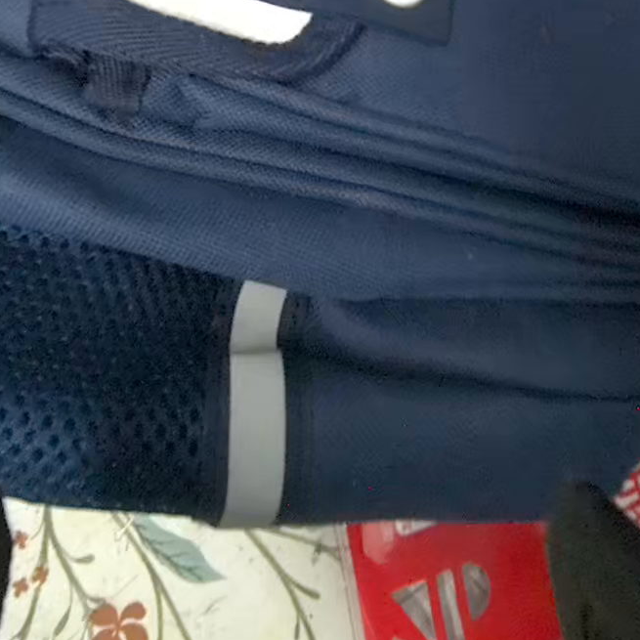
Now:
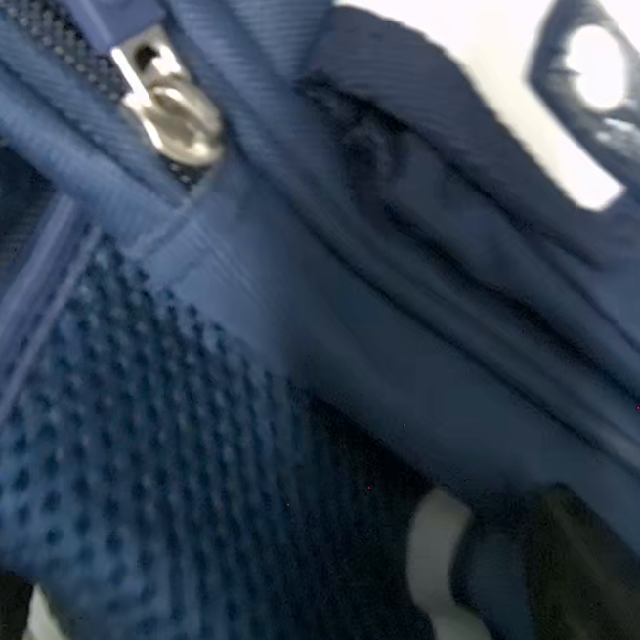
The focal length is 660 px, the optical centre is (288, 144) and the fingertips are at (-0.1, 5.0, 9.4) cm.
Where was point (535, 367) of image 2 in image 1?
[272, 168]
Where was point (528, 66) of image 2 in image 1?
out of view
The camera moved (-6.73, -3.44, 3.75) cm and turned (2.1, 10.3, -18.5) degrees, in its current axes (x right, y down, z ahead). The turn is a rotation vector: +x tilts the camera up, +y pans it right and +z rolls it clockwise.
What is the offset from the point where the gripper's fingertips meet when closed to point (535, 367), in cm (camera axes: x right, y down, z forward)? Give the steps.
Same point in image 1: (272, 168)
Lens distortion: small
Corrected for the turn = (272, 168) rotated by (-2.1, -10.3, 18.5) degrees = (142, 167)
Disparity in x = 142 − 535 = -393 px
Pixels from centre = 142 − 288 = -146 px
Depth = (focal length × move right − pixels from centre × move ahead) / disparity = (660 × (-6.73) − (-146) × 3.75) / (-393) = (-4441.8 − (-547.5)) / (-393) = -3894.3 / (-393) = 9.9 cm
Right of the camera ≈ 3.7 cm
Down from the camera ≈ 3.1 cm
Offset = (right, down, depth) − fingertips = (3.7, 3.1, 9.9) − (-0.1, 5.0, 9.4) = (3.8, -1.9, 0.5) cm
Between the fingers? maybe
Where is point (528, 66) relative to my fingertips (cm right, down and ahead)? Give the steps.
Same point in image 1: out of view, so can't triangulate
Estimated depth ≈ 10.5 cm
Right of the camera = (x − centre x) × depth / focal length = (528 − 288) × 10.5 / 660 = 3.8 cm
Down from the camera = (y − centre y) × depth / focal length = (66 − 144) × 10.5 / 660 = -1.2 cm
Offset = (right, down, depth) − fingertips = (3.8, -1.2, 10.5) − (-0.1, 5.0, 9.4) = (3.9, -6.2, 1.1) cm
Between the fingers? no
